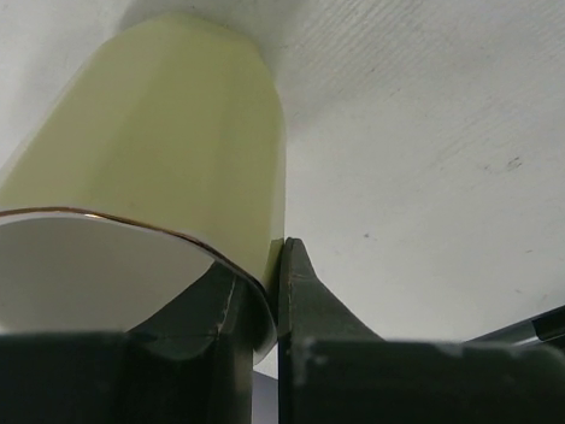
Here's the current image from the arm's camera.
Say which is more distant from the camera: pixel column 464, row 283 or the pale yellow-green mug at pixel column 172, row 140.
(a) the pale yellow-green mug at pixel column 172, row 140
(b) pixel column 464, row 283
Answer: b
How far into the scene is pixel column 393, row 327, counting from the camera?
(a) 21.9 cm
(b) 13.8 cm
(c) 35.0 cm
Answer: c
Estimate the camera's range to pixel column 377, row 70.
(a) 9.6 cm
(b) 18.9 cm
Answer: b
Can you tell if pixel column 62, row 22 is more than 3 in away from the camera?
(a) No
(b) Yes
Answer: b
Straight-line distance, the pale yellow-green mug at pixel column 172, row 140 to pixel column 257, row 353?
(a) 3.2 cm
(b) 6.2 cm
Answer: b
